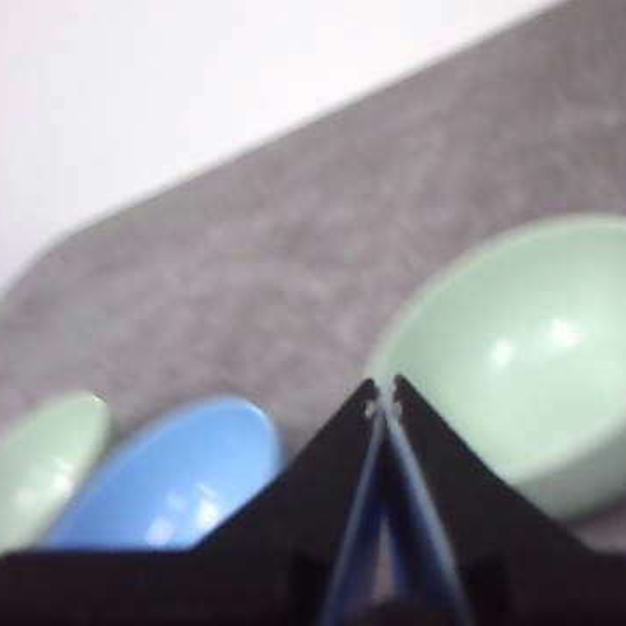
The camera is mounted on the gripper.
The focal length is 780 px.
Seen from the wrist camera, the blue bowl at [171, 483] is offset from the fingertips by 4.3 inches left.
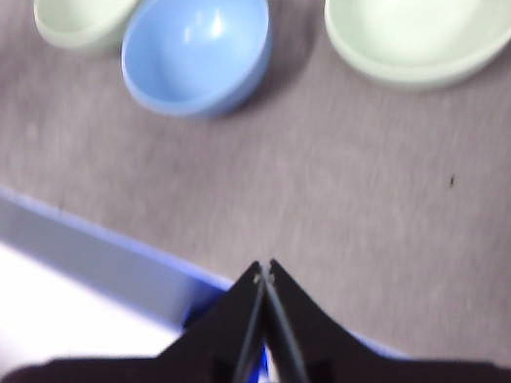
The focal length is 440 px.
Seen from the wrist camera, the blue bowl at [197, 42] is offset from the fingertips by 2.5 inches left.
